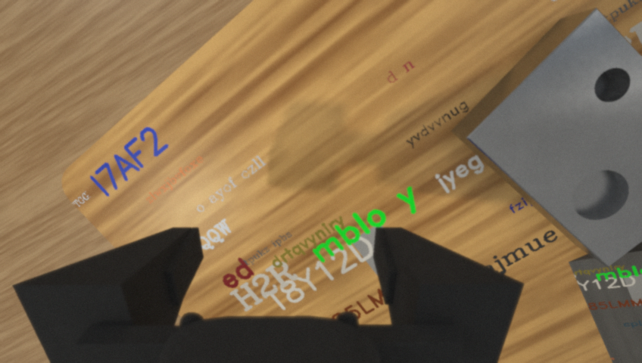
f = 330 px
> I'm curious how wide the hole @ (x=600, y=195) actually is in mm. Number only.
21
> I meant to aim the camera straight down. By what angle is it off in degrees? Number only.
17
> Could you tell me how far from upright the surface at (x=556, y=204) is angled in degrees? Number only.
90
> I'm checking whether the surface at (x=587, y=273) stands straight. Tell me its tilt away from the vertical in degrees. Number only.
66
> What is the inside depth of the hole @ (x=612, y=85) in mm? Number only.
10
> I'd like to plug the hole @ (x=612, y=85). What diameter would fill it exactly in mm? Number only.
12
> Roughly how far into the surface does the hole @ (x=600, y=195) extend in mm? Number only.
6
